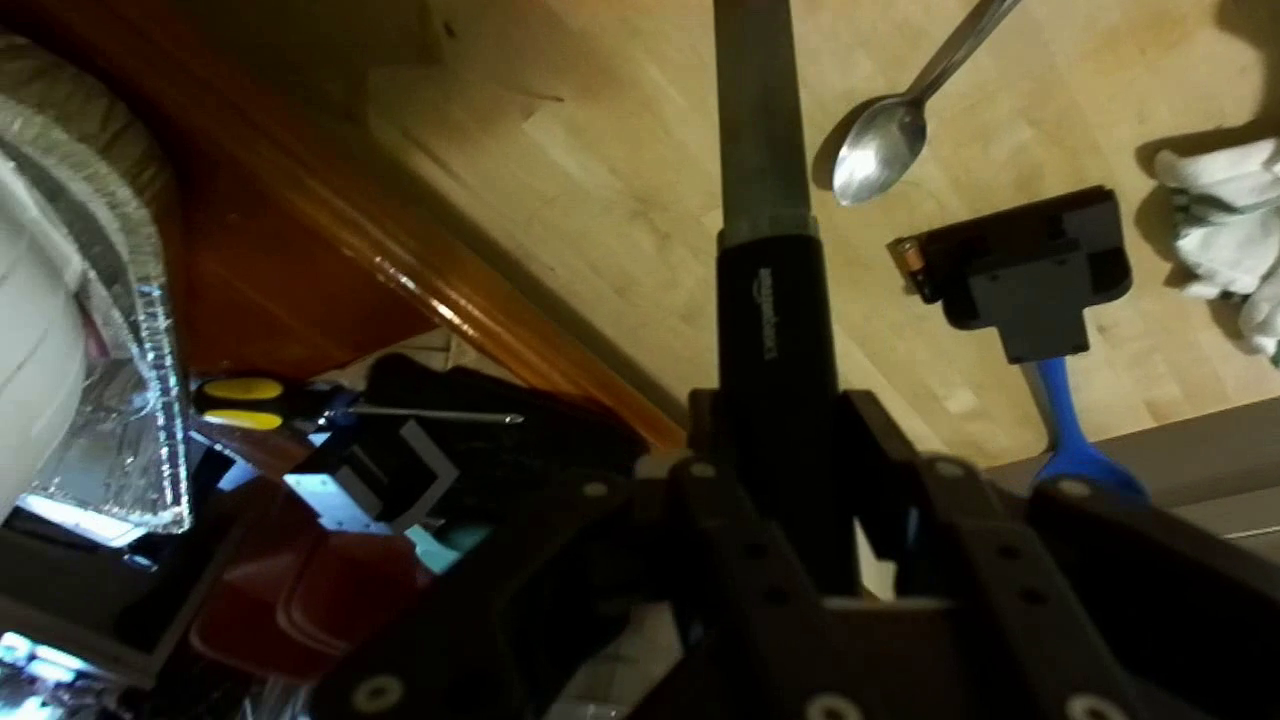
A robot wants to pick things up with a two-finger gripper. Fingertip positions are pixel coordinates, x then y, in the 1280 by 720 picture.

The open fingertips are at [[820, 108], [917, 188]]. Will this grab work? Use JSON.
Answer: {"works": true}

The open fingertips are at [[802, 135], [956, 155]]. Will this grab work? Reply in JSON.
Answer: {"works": true}

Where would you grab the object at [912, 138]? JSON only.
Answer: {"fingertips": [[820, 138], [937, 151]]}

